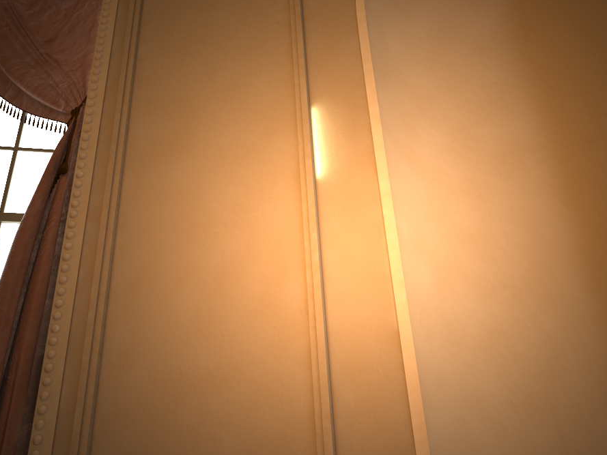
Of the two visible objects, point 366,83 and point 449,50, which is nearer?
point 366,83

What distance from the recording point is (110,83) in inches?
89.3

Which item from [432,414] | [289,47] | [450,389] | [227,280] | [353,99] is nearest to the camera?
[432,414]

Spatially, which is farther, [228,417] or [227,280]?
[227,280]

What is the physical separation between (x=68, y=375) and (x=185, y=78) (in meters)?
1.07

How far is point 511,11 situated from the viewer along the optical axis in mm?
2156

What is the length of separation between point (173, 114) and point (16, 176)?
0.70 m

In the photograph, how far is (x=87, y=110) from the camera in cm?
220

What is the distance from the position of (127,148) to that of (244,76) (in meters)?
0.46

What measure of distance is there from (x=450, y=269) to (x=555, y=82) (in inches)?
31.9

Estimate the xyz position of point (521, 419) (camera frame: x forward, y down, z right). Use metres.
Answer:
(1.46, 0.48, 0.54)

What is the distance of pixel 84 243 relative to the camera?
1921 millimetres

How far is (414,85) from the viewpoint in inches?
77.9

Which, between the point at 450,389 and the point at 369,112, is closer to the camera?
the point at 450,389

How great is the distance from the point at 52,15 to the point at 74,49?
0.26 meters

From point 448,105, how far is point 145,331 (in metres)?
1.19

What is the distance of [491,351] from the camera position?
1.54m

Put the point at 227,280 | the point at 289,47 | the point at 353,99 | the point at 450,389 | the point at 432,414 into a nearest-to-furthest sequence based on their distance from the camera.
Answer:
the point at 432,414
the point at 450,389
the point at 227,280
the point at 353,99
the point at 289,47

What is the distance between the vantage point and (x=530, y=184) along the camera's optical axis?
1.83 metres

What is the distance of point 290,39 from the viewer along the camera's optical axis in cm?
206

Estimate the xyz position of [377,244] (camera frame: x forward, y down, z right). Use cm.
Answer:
(154, 4, 19)

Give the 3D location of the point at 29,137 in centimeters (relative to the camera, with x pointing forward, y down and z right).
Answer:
(244, -35, -106)

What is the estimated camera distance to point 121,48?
92.6 inches
